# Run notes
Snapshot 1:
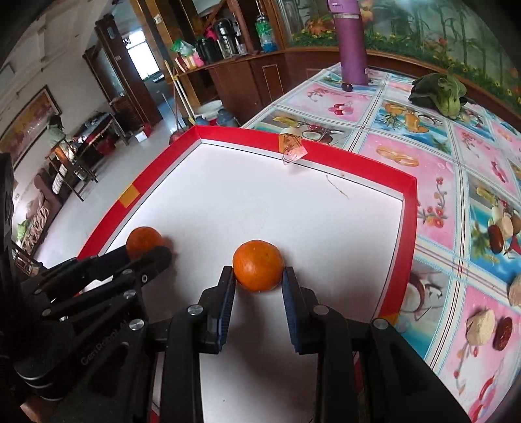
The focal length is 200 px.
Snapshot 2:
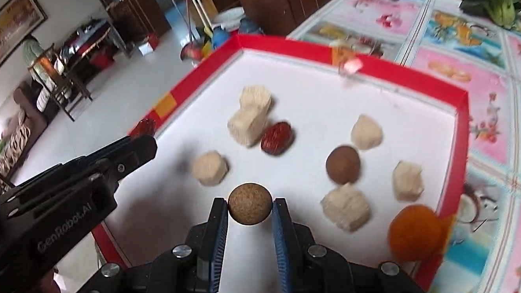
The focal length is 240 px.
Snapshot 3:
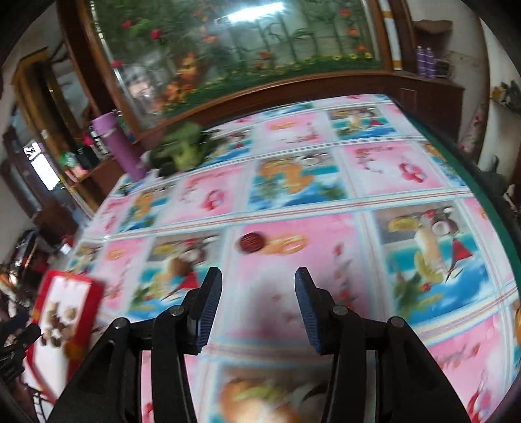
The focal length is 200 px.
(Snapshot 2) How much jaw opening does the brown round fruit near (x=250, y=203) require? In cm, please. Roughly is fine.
About 2 cm, judging by the image.
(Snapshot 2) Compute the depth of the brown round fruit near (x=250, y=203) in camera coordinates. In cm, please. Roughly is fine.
Looks like 12 cm.
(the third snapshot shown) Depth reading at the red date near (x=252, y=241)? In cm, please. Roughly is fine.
Looks like 21 cm.
